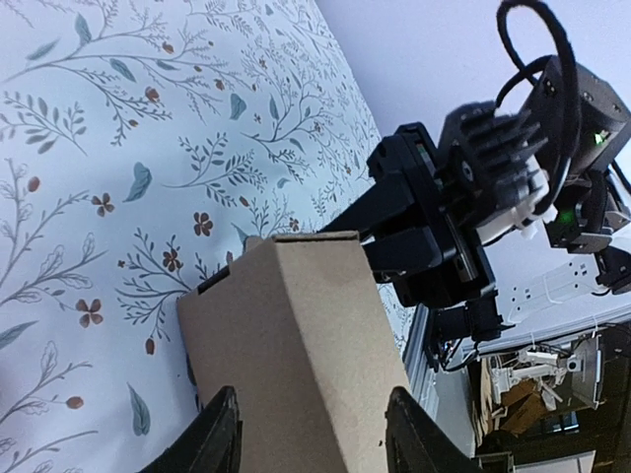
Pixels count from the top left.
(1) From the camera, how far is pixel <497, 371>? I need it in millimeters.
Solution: 1202 mm
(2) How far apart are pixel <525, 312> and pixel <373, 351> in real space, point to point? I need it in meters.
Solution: 0.471 m
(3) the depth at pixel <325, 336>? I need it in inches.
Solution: 4.5 in
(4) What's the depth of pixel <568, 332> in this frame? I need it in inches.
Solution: 26.2 in
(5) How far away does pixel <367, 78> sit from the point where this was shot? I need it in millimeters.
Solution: 686 mm
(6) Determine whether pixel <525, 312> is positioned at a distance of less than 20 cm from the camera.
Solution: no
